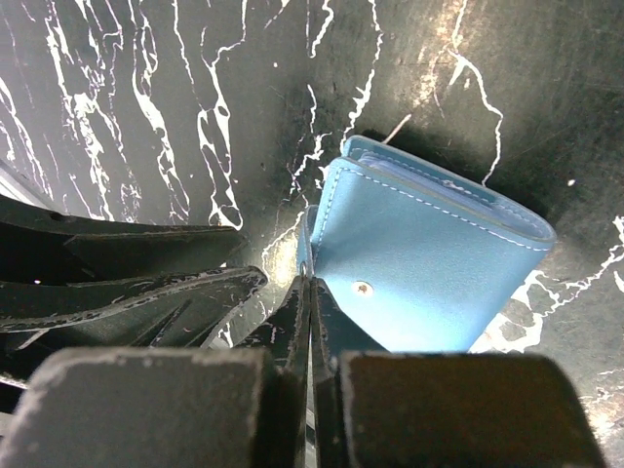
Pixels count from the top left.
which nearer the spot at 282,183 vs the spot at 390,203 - The spot at 390,203.
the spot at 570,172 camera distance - 114 millimetres.
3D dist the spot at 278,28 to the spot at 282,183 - 68 millimetres.
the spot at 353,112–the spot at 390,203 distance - 44 millimetres.
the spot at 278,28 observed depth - 150 millimetres.
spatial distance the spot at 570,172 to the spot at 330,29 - 94 millimetres.
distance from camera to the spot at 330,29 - 137 millimetres.
